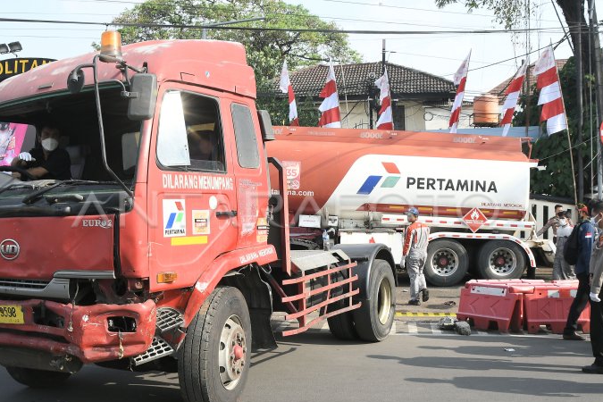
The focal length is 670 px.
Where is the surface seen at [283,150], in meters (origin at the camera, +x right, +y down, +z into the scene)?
(-0.43, -1.20, 16.07)

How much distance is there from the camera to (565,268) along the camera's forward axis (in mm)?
13910

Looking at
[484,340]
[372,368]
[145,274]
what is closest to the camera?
[145,274]

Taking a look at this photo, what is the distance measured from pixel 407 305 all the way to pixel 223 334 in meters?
7.46

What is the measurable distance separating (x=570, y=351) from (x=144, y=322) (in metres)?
5.72

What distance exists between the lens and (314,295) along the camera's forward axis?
7173 millimetres

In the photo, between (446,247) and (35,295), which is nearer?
(35,295)

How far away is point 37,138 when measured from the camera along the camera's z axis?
18.9 ft

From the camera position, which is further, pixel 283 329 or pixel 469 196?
pixel 469 196

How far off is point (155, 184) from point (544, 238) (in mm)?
14617

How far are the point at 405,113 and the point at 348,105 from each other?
349 cm

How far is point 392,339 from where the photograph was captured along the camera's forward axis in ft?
29.4

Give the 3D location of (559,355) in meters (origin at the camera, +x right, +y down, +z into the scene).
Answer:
(3.03, 1.82, 7.96)

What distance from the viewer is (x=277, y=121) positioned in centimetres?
3413

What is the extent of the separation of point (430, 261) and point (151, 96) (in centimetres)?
1176

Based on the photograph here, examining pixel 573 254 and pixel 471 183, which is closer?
pixel 573 254

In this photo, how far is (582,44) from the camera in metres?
21.1

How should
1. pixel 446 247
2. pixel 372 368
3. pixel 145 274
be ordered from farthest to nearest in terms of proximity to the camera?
1. pixel 446 247
2. pixel 372 368
3. pixel 145 274

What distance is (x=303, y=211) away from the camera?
52.7 feet

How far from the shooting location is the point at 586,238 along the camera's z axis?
8.86 meters

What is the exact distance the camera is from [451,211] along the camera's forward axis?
1591cm

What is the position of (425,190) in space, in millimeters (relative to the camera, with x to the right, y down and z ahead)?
(2889, -238, 15783)

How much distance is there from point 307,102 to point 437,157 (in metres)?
20.3
